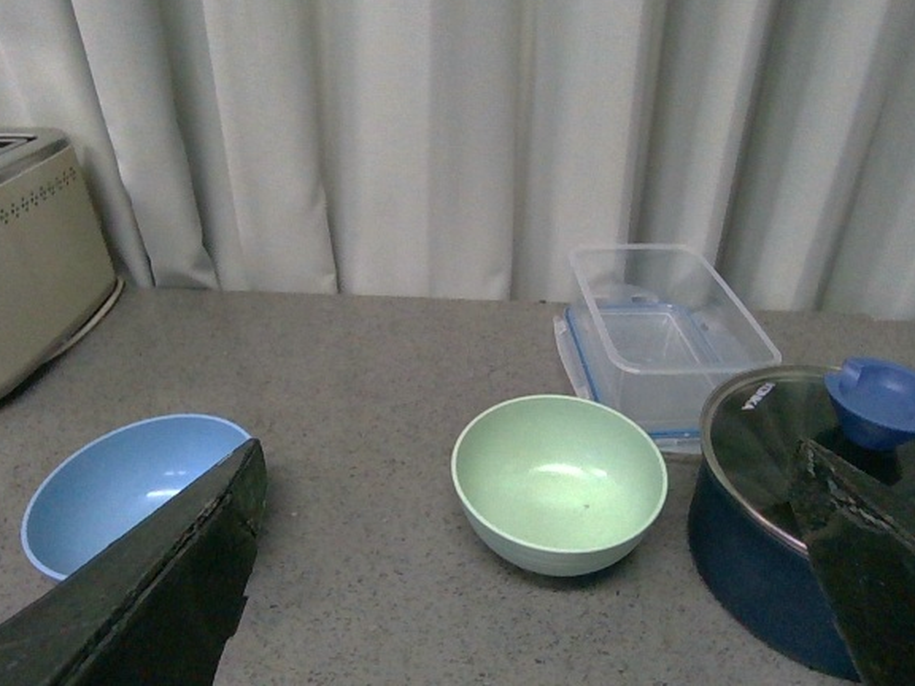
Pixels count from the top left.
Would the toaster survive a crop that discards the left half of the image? No
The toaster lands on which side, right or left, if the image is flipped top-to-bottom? Left
